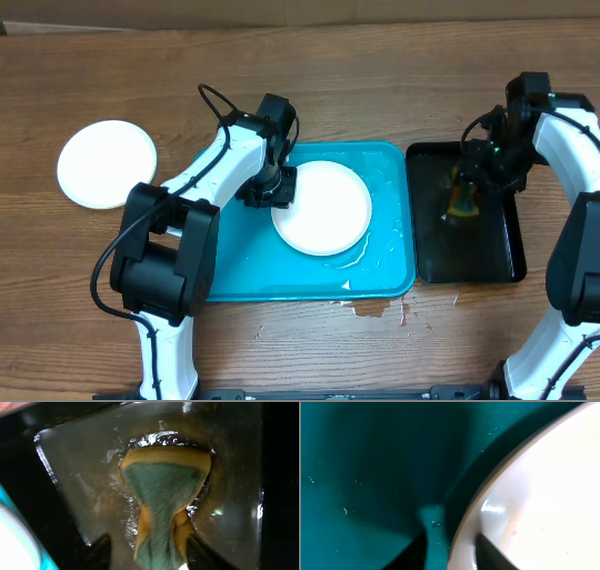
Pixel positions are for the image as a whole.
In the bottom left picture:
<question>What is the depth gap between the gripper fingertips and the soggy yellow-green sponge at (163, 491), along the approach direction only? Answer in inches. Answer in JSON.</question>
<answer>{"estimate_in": 0.3}</answer>
